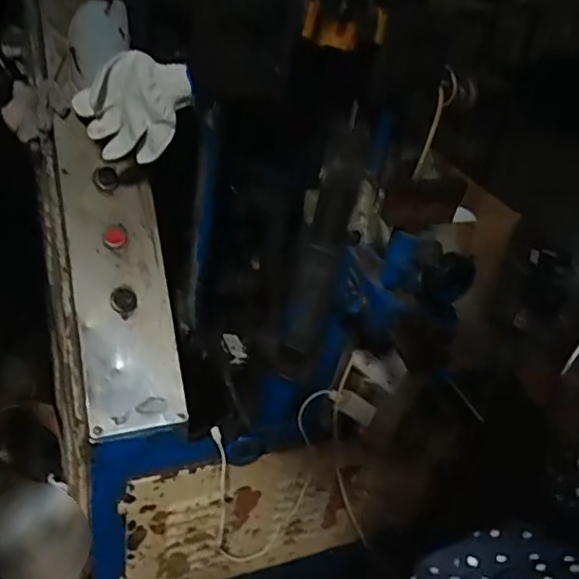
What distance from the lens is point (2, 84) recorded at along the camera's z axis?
0.822m

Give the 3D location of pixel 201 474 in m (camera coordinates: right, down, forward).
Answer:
(-0.125, 0.263, 0.853)

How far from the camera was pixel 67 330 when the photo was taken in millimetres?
812

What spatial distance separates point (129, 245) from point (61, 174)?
0.139 metres

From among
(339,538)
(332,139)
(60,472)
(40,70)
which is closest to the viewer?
(332,139)

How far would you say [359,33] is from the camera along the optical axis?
749mm

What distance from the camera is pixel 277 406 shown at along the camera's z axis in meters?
0.927

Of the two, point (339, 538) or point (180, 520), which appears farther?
point (339, 538)

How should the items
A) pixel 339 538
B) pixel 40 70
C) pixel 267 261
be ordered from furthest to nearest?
1. pixel 267 261
2. pixel 339 538
3. pixel 40 70

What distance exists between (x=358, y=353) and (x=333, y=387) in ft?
0.218

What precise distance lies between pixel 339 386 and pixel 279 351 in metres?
0.109

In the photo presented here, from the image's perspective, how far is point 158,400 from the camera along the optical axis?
79.6cm

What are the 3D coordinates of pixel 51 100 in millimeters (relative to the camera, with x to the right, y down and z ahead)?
(-326, -259, 821)

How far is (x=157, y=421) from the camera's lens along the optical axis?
791mm

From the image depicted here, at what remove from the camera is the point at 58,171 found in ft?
2.766

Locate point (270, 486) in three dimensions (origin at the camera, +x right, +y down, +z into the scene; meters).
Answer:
(-0.029, 0.308, 0.938)

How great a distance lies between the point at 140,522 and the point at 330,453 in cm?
30.2

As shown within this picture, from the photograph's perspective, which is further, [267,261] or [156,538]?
[267,261]

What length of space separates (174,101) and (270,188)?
348 millimetres

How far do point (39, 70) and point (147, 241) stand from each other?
300mm

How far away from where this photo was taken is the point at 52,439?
3.461 feet

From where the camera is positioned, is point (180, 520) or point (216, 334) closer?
point (180, 520)

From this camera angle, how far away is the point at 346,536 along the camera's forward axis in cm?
109.5
